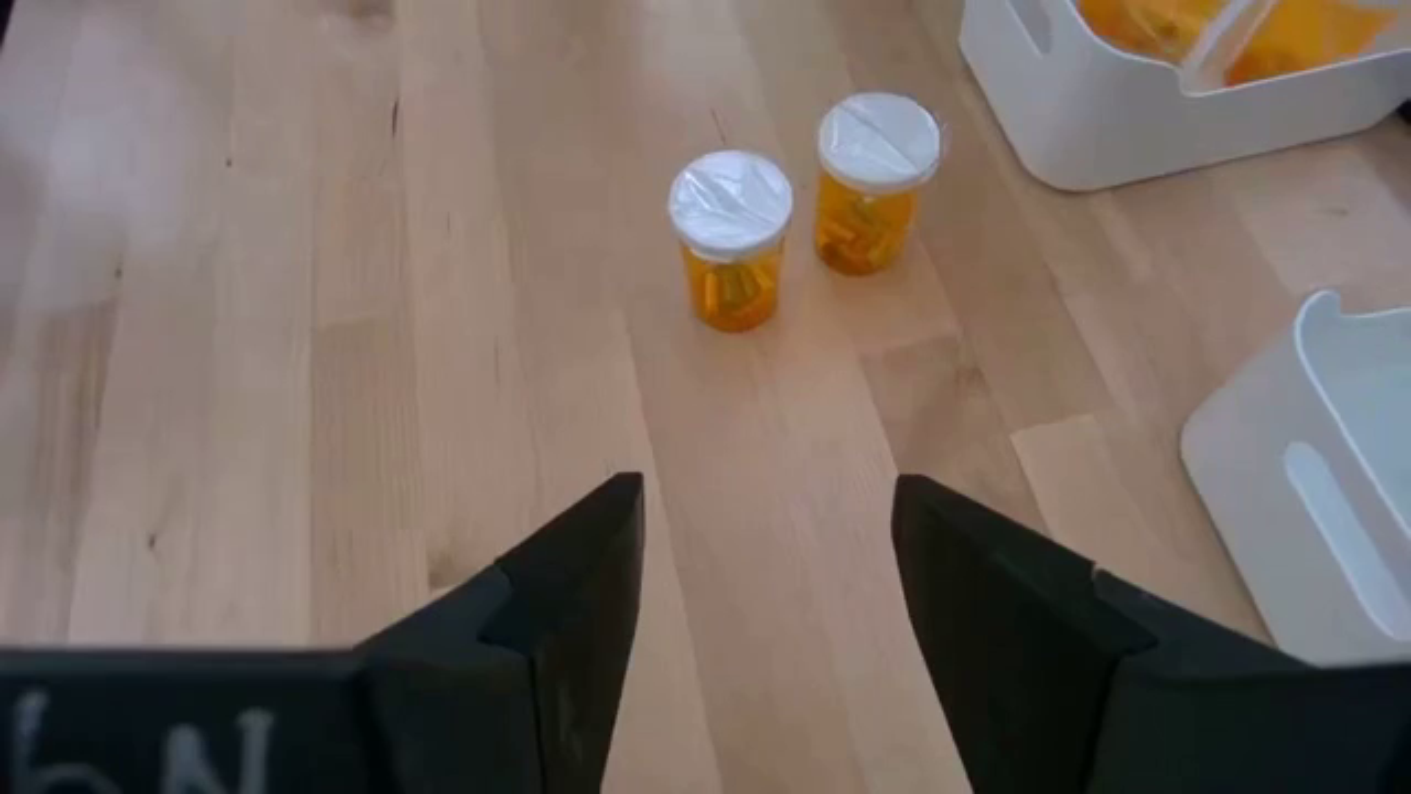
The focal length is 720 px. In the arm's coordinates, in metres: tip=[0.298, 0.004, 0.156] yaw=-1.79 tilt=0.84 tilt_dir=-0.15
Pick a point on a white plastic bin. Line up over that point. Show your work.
White plastic bin: at (1295, 440)
Spot straight below the gripper: (775, 658)
Error right in the image ≈ 0.163 m
Error up in the image ≈ 0.055 m
Image right, in the arm's axes = (cos(yaw), sin(yaw)) = (cos(-1.79), sin(-1.79)) = (-0.217, -0.976)
Image up, in the arm's axes = (-sin(yaw), cos(yaw)) = (0.976, -0.217)
Move = error right × image right + error up × image up = 0.163 × (-0.217, -0.976) + 0.055 × (0.976, -0.217) = (0.018, -0.171) m
Target = tip + move = (0.298, 0.004) + (0.018, -0.171) = (0.316, -0.167) m
Distance to move = √(0.018² + (-0.171)²) = 0.172 m
Lined up already (within 0.02 m)? 0.172 ≥ 0.02, so no
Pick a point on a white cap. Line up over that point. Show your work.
White cap: at (733, 195)
Spot straight below the gripper: (775, 658)
Error right in the image ≈ -0.010 m
Error up in the image ≈ 0.148 m
Image right, in the arm's axes = (cos(yaw), sin(yaw)) = (cos(-1.79), sin(-1.79)) = (-0.217, -0.976)
Image up, in the arm's axes = (-sin(yaw), cos(yaw)) = (0.976, -0.217)
Move = error right × image right + error up × image up = -0.010 × (-0.217, -0.976) + 0.148 × (0.976, -0.217) = (0.147, -0.022) m
Target = tip + move = (0.298, 0.004) + (0.147, -0.022) = (0.445, -0.018) m
Distance to move = √(0.147² + (-0.022)²) = 0.149 m
Lined up already (within 0.02 m)? 0.149 ≥ 0.02, so no
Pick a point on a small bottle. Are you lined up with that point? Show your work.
Small bottle: at (878, 133)
Spot straight below the gripper: (775, 658)
Error right in the image ≈ 0.045 m
Error up in the image ≈ 0.174 m
Image right, in the arm's axes = (cos(yaw), sin(yaw)) = (cos(-1.79), sin(-1.79)) = (-0.217, -0.976)
Image up, in the arm's axes = (-sin(yaw), cos(yaw)) = (0.976, -0.217)
Move = error right × image right + error up × image up = 0.045 × (-0.217, -0.976) + 0.174 × (0.976, -0.217) = (0.160, -0.082) m
Target = tip + move = (0.298, 0.004) + (0.160, -0.082) = (0.458, -0.078) m
Distance to move = √(0.160² + (-0.082)²) = 0.180 m
Lined up (within 0.02 m)? 0.180 ≥ 0.02, so no
